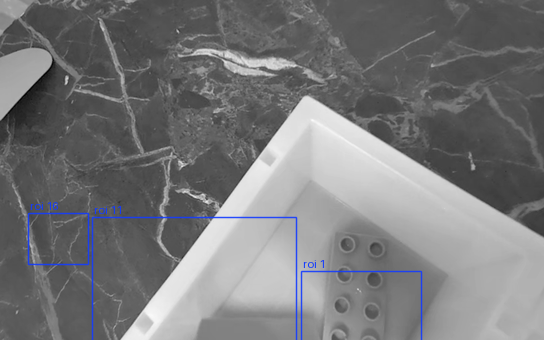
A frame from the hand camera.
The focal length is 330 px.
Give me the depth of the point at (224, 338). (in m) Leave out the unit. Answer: 0.081
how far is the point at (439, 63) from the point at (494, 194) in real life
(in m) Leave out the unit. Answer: 0.096
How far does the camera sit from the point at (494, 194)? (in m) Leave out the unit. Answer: 0.219
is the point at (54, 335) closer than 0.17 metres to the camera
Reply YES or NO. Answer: NO.
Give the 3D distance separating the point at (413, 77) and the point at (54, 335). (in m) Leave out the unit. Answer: 0.306
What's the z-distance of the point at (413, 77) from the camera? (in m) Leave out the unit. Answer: 0.255
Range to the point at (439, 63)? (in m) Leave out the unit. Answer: 0.256
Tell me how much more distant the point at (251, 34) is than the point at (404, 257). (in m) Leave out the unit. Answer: 0.077
